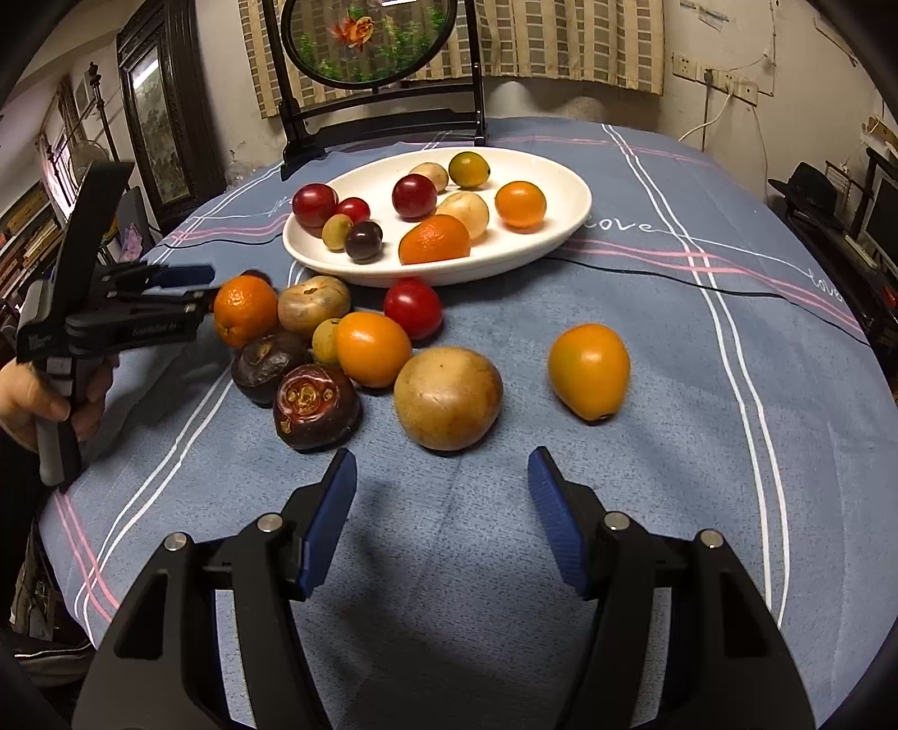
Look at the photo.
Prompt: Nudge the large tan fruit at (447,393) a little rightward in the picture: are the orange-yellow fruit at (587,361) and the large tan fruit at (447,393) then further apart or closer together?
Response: closer together

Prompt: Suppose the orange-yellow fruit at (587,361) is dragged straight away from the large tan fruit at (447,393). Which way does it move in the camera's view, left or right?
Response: right

